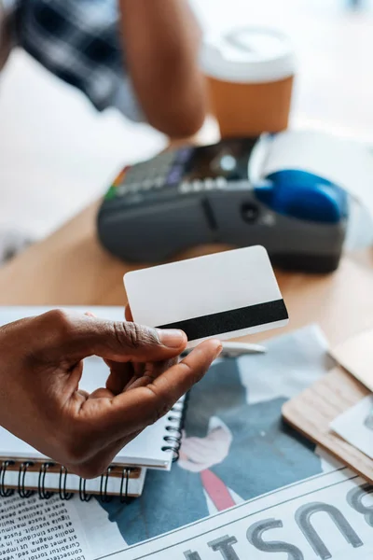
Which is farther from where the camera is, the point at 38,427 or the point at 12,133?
the point at 12,133

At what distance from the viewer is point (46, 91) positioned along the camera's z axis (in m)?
2.42

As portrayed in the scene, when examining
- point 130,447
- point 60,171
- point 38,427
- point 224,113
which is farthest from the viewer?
point 60,171

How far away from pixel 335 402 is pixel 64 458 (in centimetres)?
26

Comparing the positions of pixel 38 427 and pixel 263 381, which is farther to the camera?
pixel 263 381

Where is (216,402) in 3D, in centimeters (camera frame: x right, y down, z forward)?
(3, 12, 59)

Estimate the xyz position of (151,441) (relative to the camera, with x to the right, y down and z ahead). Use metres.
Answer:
(-0.03, 0.13, 0.52)

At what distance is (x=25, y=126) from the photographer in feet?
7.14

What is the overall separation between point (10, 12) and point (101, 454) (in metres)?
0.91

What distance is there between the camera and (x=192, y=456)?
0.54 m

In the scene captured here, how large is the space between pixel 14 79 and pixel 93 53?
1622mm

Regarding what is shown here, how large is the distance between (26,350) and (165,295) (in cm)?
12

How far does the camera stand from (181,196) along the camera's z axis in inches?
28.4

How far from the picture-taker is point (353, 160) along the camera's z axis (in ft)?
2.41

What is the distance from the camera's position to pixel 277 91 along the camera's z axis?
80 cm

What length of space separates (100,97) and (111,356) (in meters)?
0.72

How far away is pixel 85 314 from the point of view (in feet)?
1.51

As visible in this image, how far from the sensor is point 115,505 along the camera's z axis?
506 mm

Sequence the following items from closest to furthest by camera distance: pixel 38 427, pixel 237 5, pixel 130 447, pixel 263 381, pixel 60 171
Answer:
1. pixel 38 427
2. pixel 130 447
3. pixel 263 381
4. pixel 60 171
5. pixel 237 5

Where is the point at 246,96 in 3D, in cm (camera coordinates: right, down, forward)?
(8, -23, 80)

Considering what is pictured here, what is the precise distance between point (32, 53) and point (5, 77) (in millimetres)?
1520

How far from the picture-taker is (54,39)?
105cm
